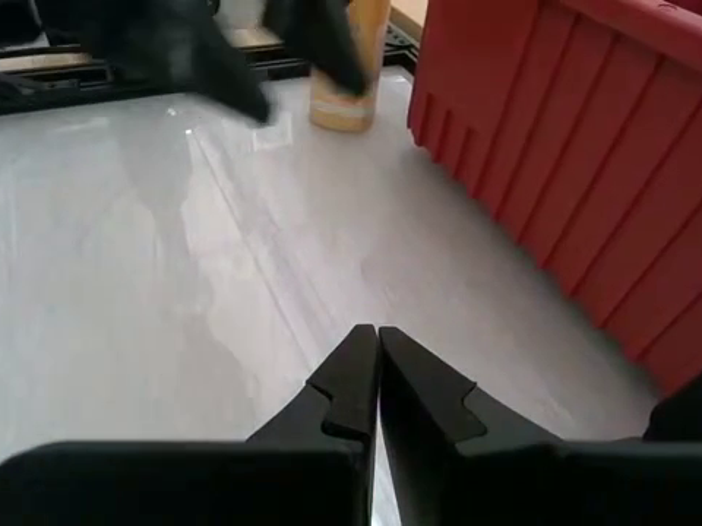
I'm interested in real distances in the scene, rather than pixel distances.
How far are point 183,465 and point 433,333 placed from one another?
0.336 m

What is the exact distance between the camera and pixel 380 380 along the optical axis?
0.298ft

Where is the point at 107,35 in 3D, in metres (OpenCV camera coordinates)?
(-0.094, -0.087, 0.176)

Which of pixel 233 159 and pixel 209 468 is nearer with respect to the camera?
pixel 209 468

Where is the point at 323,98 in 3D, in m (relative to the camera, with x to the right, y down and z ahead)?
(-0.029, -0.172, 0.495)

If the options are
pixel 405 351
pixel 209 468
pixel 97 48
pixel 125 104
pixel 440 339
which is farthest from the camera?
pixel 125 104

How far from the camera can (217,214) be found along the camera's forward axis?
41.0cm

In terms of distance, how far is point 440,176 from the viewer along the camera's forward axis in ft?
1.633

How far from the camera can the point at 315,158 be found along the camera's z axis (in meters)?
0.488

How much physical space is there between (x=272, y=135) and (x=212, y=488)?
0.501 meters

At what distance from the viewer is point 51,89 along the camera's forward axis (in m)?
0.467

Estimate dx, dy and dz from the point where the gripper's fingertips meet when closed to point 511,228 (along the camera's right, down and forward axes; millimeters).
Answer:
(128, -48, 291)

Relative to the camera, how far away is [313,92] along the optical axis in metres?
0.507

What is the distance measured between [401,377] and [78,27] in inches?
6.99

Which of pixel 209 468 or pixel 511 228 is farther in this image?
pixel 511 228

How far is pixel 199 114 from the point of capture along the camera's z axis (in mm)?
511

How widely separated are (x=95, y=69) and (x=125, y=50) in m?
0.399

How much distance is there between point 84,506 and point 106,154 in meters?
0.479

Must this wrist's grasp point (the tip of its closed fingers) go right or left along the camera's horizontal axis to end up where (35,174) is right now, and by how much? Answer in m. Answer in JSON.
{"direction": "left", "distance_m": 0.289}

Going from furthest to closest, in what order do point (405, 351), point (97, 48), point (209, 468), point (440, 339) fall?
point (440, 339), point (97, 48), point (405, 351), point (209, 468)

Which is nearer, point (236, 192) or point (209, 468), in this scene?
point (209, 468)

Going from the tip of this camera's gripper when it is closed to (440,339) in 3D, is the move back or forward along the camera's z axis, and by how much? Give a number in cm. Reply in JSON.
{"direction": "forward", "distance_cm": 24.6}

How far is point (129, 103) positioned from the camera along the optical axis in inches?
19.95

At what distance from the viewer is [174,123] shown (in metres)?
0.494

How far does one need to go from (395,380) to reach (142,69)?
168 mm

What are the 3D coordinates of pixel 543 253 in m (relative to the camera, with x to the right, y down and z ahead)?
(0.147, -0.007, 0.370)

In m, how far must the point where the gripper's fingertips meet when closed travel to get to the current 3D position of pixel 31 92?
0.518
